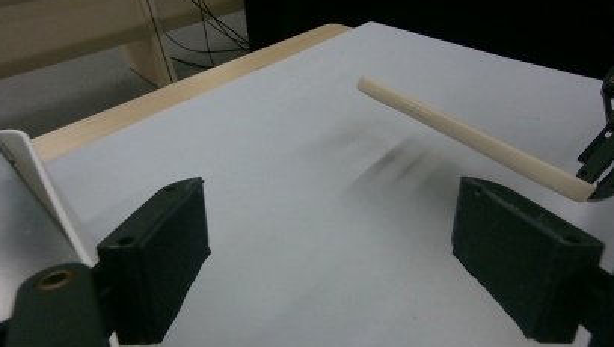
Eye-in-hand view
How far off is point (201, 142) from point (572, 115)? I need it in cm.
42.6 cm.

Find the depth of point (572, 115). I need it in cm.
38.1 cm.

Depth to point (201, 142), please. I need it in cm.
35.3 cm.

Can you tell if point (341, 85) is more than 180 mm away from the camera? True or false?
True.

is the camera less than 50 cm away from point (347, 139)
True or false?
True.

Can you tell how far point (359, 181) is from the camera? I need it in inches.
12.0 in.

